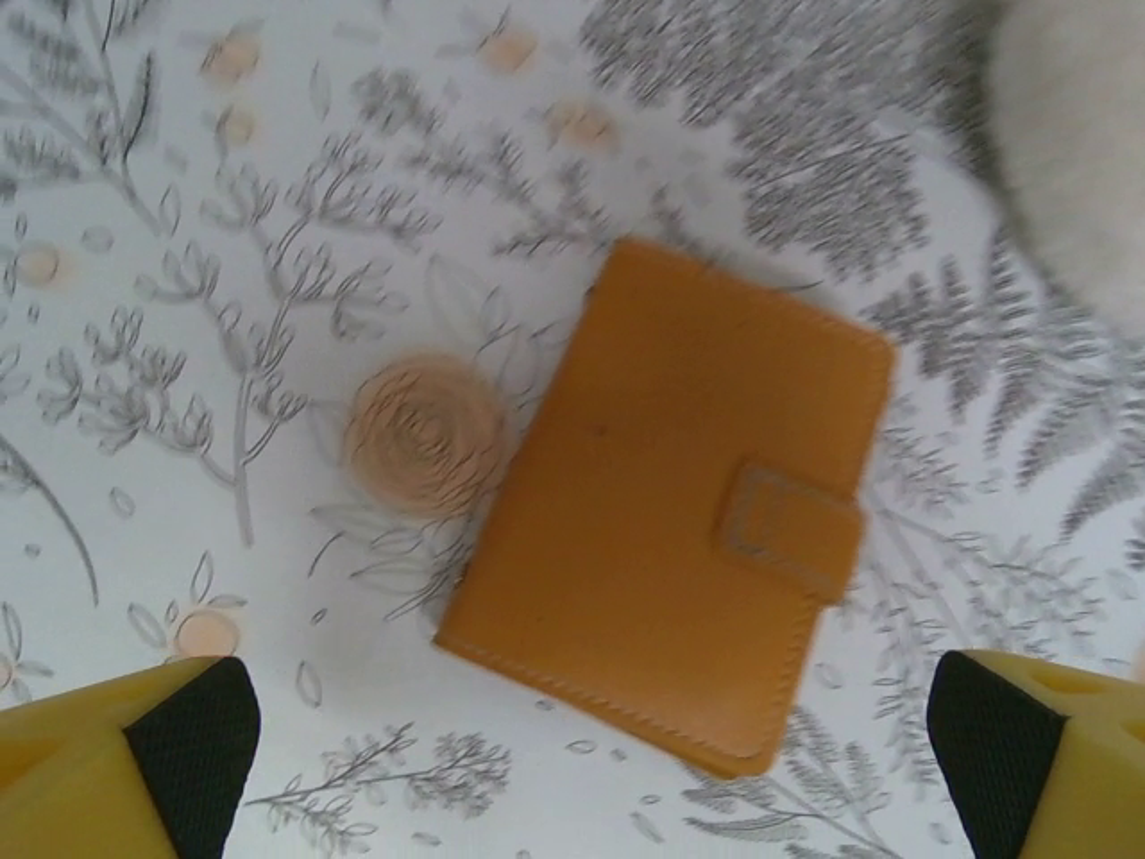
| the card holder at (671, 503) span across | 0.077 metres |
